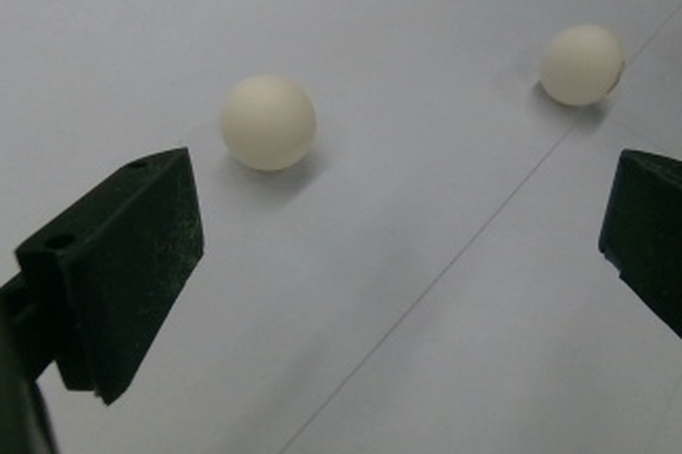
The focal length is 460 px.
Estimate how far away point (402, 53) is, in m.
0.26
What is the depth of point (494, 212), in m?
0.20
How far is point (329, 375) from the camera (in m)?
0.16
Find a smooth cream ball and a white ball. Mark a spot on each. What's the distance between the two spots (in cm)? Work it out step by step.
Smooth cream ball: pixel (268, 120), depth ~ 17.6 cm
White ball: pixel (582, 61), depth ~ 21.8 cm
Difference in the image plane ~ 14.6 cm
Depth difference = 21.8 - 17.6 = 4.2 cm
Straight-line distance = sqrt(difference in the image plane**2 + depth difference**2) = sqrt(14.6**2 + 4.2**2) = 15.2 cm
